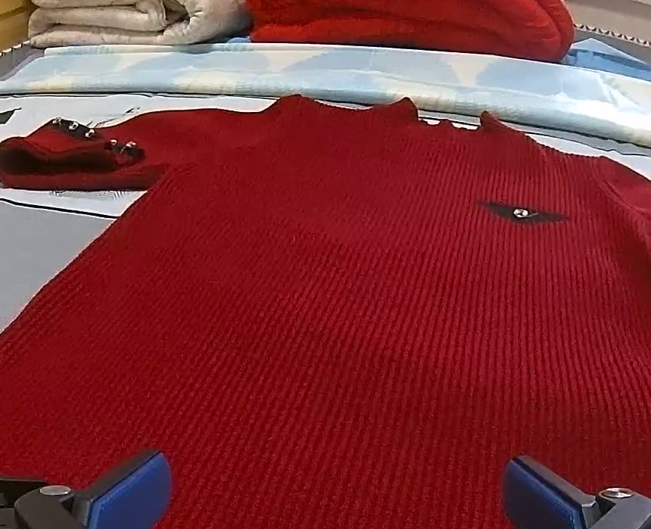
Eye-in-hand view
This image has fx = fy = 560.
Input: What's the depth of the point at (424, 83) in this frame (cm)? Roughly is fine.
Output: Somewhere near 75 cm.
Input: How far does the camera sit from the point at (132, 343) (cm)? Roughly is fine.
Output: Maybe 33 cm.
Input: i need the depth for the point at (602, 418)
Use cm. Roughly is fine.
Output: The point at (602, 418) sits about 28 cm away.
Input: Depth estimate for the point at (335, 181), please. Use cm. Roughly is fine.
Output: Maybe 50 cm.
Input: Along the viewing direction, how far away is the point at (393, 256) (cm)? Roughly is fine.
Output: 41 cm.
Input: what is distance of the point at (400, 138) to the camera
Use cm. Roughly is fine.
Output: Roughly 59 cm from the viewpoint.
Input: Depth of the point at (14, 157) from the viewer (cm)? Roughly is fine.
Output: Its depth is about 54 cm.
